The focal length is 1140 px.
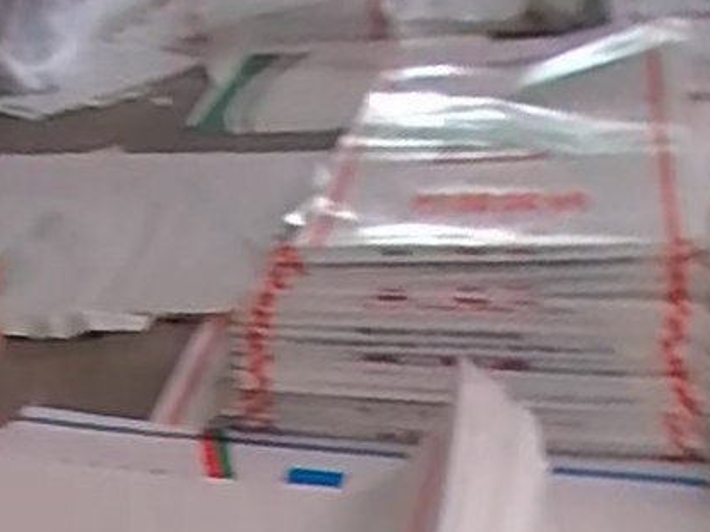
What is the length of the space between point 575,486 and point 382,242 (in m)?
0.41

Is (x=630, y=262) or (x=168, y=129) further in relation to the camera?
(x=168, y=129)

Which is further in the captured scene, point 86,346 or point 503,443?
point 86,346

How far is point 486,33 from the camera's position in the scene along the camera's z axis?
8.465ft

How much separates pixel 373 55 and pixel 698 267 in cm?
155.5

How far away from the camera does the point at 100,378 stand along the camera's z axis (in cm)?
140.8

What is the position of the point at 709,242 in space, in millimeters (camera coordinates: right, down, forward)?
(407, -28, 1301)

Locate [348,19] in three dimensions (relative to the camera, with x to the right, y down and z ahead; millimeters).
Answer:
(-15, -537, 2478)

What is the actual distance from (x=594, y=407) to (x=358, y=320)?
278 mm

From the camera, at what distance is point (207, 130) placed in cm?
246.1

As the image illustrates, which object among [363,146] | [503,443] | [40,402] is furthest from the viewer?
[363,146]

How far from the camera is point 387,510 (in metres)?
1.08

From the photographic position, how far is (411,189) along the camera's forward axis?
1758 mm

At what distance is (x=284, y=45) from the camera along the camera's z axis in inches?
105.77

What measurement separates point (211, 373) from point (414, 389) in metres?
0.26

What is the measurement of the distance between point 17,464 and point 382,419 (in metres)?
0.42

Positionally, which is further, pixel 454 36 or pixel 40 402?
pixel 454 36

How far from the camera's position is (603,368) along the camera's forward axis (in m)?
1.19

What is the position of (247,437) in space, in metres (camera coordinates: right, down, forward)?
(-0.123, 0.196, 1.302)

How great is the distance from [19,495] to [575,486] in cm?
60.1

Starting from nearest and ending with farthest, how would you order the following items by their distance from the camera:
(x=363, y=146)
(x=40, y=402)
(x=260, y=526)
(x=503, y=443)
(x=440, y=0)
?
(x=503, y=443), (x=260, y=526), (x=40, y=402), (x=363, y=146), (x=440, y=0)

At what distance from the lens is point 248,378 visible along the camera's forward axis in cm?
129.3

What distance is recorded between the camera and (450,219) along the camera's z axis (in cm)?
150.3
